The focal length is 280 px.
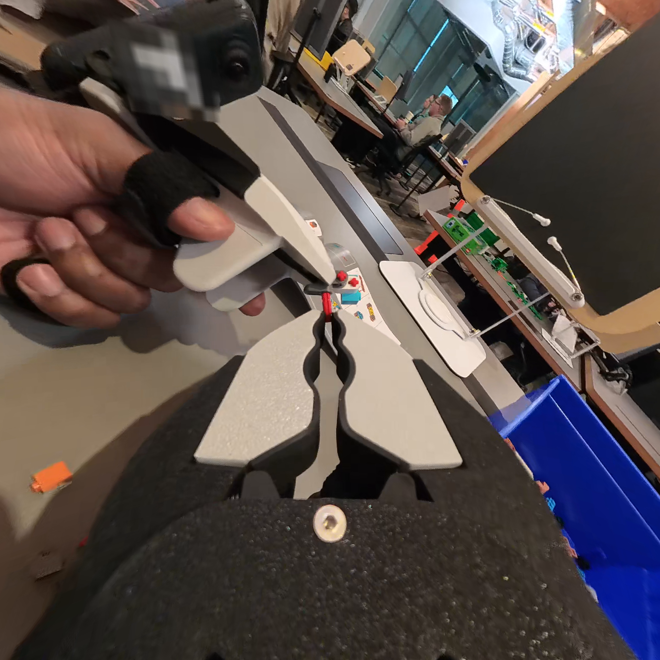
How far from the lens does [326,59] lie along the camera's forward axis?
2504mm

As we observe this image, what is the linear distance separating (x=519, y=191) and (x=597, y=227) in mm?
112

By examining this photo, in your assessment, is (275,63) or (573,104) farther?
(275,63)

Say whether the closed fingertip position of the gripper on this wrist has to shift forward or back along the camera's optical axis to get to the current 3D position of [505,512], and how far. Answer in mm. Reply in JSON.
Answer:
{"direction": "back", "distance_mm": 89}

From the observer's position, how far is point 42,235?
11.9 centimetres

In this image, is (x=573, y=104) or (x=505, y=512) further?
(x=573, y=104)

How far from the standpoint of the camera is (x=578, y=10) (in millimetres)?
3101

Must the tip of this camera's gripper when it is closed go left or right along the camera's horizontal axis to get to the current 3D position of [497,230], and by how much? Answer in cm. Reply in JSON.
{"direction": "right", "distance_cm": 26.2}

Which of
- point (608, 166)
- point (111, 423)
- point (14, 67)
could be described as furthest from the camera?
point (608, 166)

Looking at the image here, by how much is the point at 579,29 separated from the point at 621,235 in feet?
17.481

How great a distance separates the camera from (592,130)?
0.375 metres

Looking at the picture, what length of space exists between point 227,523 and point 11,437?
5.78 inches

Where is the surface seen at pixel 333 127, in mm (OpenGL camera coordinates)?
(52, 3248, -4439)

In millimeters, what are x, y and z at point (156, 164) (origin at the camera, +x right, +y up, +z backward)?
(-66, 63, -105)

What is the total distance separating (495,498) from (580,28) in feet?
18.952

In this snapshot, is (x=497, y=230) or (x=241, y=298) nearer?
(x=241, y=298)

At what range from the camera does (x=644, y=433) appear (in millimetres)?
1366

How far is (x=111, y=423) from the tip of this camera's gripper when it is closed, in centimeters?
13.0

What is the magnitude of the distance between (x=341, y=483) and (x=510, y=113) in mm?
6997

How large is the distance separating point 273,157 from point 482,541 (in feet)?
1.758

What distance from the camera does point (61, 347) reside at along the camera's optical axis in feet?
0.504

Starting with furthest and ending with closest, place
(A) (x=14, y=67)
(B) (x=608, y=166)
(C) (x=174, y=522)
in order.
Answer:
(B) (x=608, y=166)
(A) (x=14, y=67)
(C) (x=174, y=522)

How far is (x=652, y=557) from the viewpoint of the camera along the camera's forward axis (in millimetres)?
283

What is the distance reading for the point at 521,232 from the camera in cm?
41.6

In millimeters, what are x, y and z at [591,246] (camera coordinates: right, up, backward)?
(358, 115, -379)

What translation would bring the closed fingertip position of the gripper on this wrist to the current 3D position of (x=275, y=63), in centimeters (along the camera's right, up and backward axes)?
(-34.9, 170.0, -163.0)

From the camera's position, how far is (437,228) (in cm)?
158.5
